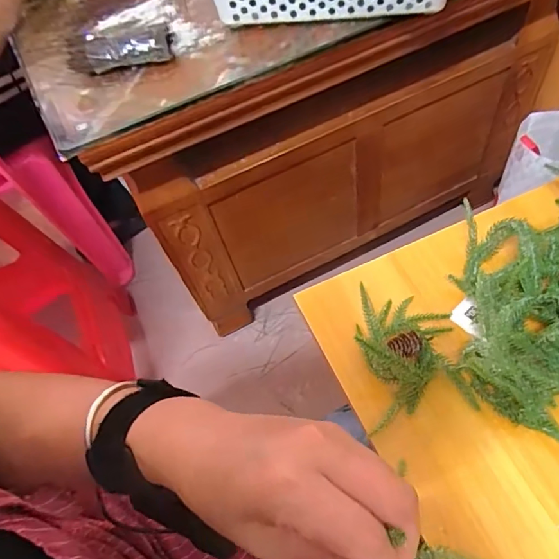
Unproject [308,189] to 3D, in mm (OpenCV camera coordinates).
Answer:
(56, -136, 802)

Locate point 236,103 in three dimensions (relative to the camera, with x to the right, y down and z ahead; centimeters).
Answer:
(-4.3, -19.9, 60.7)

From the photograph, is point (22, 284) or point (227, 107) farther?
point (22, 284)

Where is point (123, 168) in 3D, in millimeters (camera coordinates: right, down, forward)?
(-178, -121, 610)

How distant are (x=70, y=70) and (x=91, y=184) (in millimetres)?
543

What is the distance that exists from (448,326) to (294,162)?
0.425 m

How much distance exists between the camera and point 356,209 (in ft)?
2.888

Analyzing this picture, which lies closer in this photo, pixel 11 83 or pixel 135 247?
pixel 11 83

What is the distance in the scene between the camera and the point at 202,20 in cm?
65.3

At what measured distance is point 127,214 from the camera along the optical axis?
1216mm

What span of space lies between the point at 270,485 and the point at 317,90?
587 millimetres

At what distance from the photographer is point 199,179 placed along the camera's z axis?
705mm

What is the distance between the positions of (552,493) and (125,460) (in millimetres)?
309

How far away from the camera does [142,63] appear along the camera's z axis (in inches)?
24.18

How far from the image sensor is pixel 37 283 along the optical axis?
99.5 cm

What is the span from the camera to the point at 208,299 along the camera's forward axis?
0.904 metres

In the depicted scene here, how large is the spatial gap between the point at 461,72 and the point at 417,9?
21.9 centimetres

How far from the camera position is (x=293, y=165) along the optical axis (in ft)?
2.451

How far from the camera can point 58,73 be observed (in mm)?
645

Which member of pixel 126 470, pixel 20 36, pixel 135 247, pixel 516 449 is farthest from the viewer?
pixel 135 247

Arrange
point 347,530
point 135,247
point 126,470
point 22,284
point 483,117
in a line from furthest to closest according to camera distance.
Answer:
point 135,247
point 22,284
point 483,117
point 126,470
point 347,530

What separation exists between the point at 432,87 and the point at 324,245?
318mm
